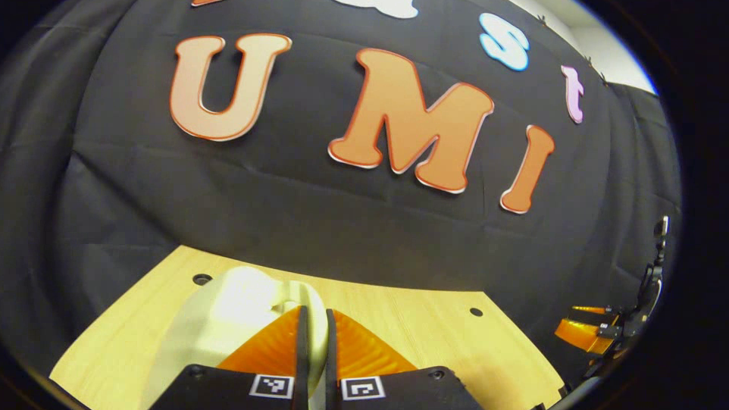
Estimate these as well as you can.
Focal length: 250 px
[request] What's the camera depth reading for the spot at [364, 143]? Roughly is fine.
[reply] Depth: 0.55 meters.
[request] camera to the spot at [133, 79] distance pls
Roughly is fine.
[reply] The camera is 0.36 meters from the spot at [133, 79].
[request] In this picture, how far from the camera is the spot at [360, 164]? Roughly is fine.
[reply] Looks like 0.57 meters.
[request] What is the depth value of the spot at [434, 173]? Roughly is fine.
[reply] 0.59 meters or so.
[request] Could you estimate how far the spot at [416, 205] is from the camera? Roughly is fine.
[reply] 0.64 meters, roughly.
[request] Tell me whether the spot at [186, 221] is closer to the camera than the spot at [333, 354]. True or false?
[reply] False.
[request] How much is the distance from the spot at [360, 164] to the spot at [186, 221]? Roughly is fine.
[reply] My estimate is 0.54 meters.
